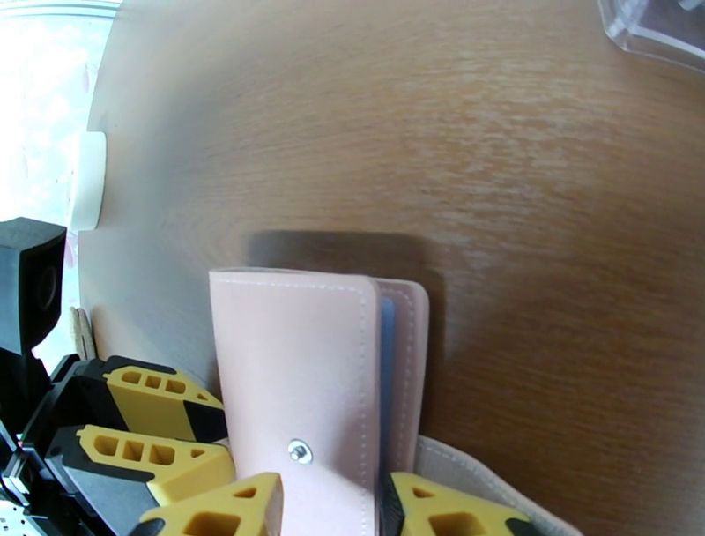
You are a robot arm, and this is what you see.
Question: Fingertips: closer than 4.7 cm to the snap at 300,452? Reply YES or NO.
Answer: YES

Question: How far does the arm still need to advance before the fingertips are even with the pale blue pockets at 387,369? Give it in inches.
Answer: 0.6

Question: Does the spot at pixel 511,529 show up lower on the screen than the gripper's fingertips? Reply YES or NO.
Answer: YES

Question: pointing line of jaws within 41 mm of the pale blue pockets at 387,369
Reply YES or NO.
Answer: YES

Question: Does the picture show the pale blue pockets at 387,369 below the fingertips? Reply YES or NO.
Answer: NO

